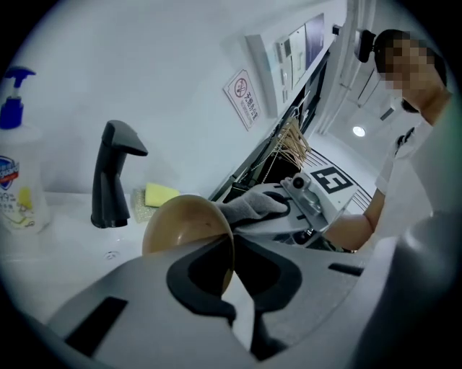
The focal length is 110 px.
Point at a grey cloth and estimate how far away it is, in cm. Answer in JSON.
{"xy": [253, 205], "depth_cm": 11.6}
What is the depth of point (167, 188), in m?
0.28
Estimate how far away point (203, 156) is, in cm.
38.8
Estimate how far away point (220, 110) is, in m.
0.31
